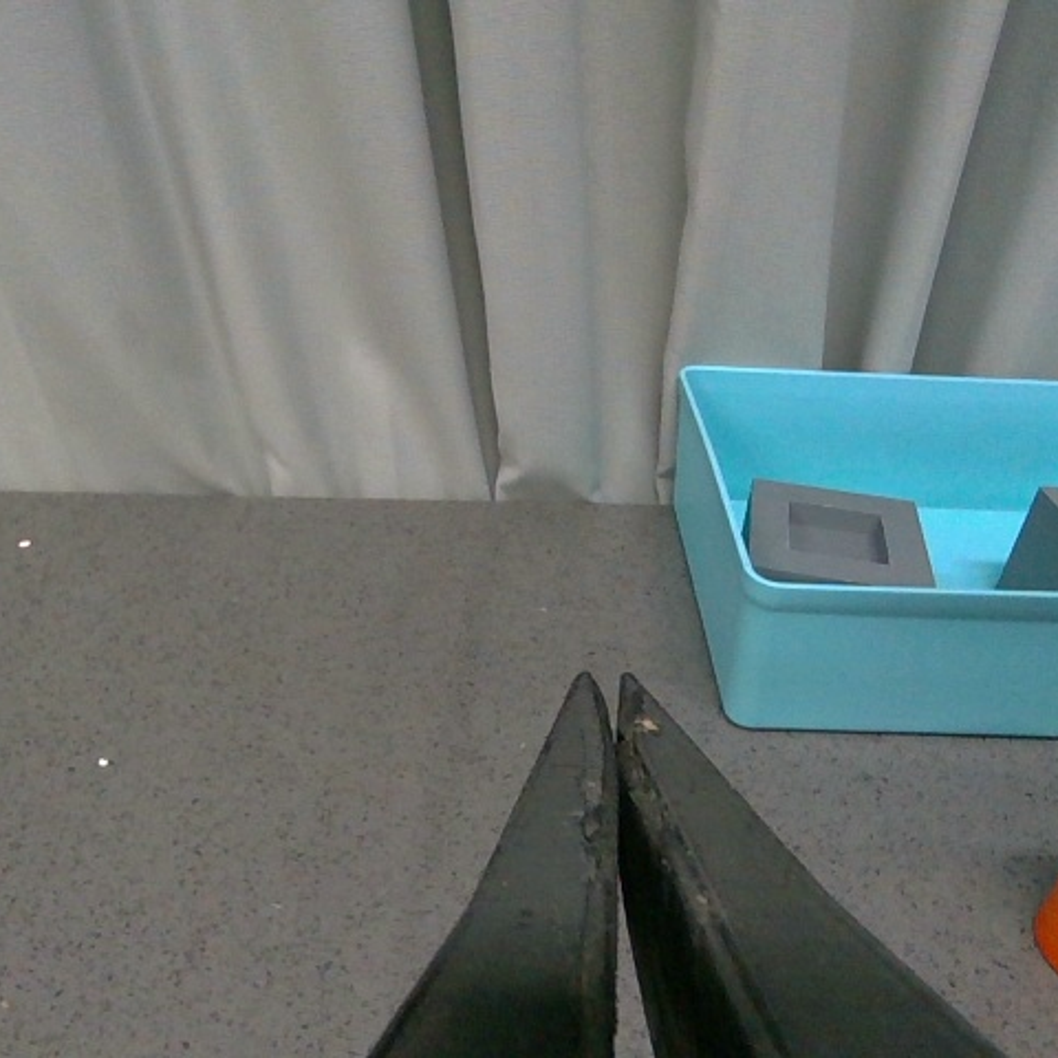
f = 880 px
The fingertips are 26.6 cm off the table.
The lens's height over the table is 33.8 cm.
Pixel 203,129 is 24.8 cm above the table.
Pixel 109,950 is 0.0 cm above the table.
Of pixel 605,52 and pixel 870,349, pixel 605,52 is higher.
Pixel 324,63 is 28.5 cm above the table.
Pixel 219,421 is 5.6 cm above the table.
